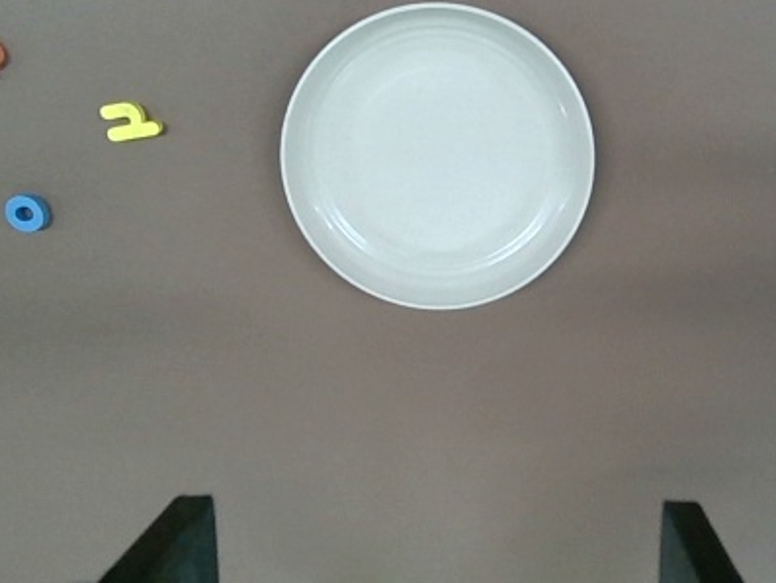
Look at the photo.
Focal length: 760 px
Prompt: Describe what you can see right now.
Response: A pale round plate lies on a plain brownish-grey surface, with a yellow h-shaped piece, a blue ring-shaped piece and part of a reddish-orange object to its left, and two dark gripper tips at the bottom.

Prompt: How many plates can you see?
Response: One

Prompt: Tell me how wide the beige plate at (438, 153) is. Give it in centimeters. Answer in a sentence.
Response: Edge to edge, the beige plate at (438, 153) spans 19.9 centimeters.

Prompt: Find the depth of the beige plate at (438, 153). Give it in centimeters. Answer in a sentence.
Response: In this image, the depth of the beige plate at (438, 153) is roughly 49.8 centimeters.

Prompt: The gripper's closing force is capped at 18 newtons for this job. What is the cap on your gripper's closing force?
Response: 18 newtons

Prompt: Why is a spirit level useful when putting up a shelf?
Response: Its bubble shows whether the shelf is sitting horizontally.

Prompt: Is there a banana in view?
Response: No, there isn't.

